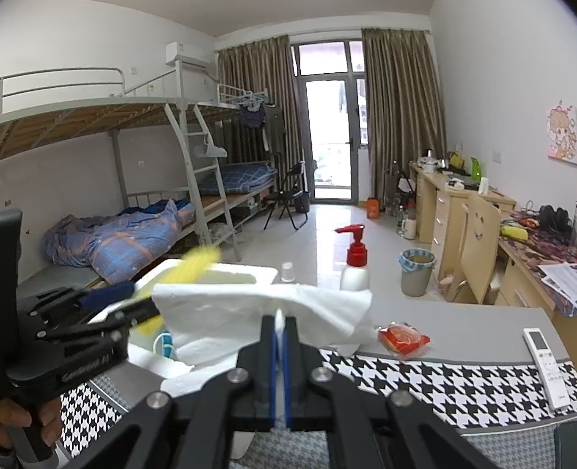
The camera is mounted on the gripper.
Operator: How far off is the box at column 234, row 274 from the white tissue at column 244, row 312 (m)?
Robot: 0.184 meters
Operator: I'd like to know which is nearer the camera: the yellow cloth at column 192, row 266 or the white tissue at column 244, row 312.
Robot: the white tissue
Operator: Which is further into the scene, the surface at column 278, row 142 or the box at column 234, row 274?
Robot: the surface at column 278, row 142
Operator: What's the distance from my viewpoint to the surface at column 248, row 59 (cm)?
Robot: 339.9 centimeters
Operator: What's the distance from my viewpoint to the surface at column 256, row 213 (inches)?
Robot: 145.2 inches
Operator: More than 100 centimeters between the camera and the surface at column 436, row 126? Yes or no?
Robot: yes
